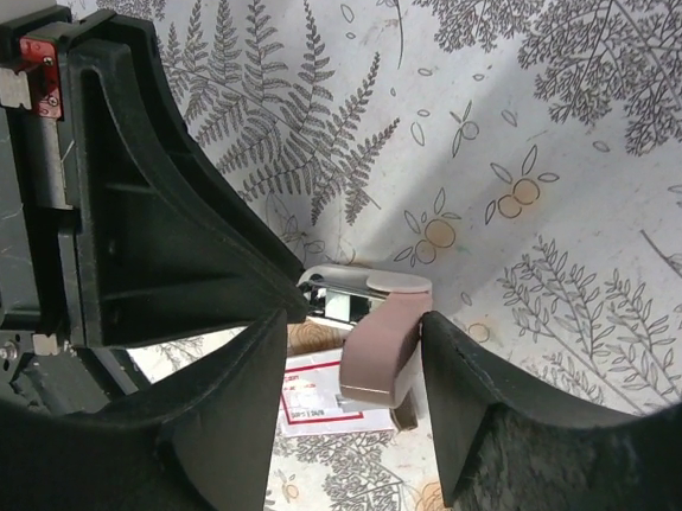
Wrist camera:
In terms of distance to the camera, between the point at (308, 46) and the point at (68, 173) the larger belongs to the point at (308, 46).
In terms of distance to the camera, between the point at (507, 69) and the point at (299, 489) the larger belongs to the point at (299, 489).
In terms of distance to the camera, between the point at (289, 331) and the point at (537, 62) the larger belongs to the point at (289, 331).
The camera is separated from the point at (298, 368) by 217 mm.
